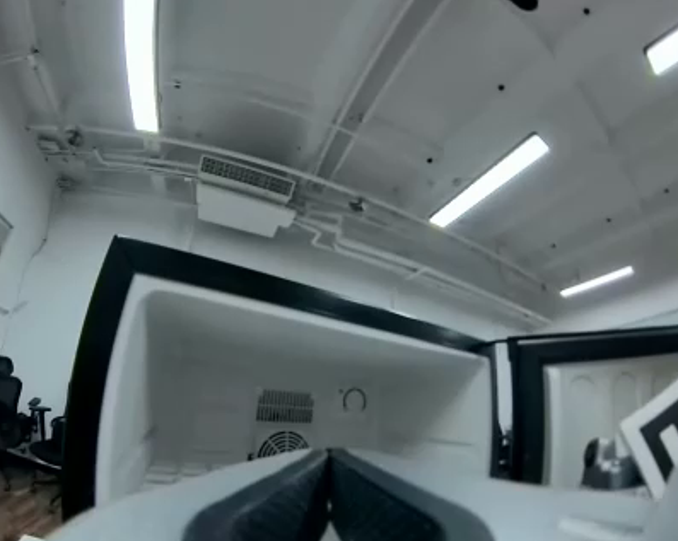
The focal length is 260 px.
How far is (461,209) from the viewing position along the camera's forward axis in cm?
234.1

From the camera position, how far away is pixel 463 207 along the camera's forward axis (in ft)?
7.589

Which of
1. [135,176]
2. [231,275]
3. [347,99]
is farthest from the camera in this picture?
[135,176]

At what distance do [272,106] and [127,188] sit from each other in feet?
6.009

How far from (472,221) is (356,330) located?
148.12 inches

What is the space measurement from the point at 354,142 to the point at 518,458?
253.3 centimetres

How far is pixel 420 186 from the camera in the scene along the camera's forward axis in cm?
300.3

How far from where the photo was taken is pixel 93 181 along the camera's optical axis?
2.174 m

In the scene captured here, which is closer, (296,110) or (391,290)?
(296,110)

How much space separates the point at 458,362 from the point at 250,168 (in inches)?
90.97

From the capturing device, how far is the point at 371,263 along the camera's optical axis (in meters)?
3.108

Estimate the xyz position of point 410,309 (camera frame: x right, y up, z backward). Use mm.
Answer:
(959, -503, -3370)

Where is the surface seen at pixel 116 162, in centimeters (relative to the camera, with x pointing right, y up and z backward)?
(-209.8, 116.8, -199.1)

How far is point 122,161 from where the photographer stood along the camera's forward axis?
201.3 cm

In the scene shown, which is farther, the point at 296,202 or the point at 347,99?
the point at 296,202

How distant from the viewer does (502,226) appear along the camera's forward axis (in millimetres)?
3421

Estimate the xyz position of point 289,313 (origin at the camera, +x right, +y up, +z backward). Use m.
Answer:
(-0.034, -0.029, -0.171)

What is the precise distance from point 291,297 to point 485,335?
181.49 inches

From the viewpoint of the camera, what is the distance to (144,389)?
0.155 m

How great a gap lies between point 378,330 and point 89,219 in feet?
10.845

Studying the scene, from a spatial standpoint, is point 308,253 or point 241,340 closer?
point 241,340

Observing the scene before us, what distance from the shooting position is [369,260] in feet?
9.945

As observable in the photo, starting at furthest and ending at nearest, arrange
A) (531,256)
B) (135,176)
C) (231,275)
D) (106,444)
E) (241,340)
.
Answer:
(531,256) → (135,176) → (241,340) → (231,275) → (106,444)
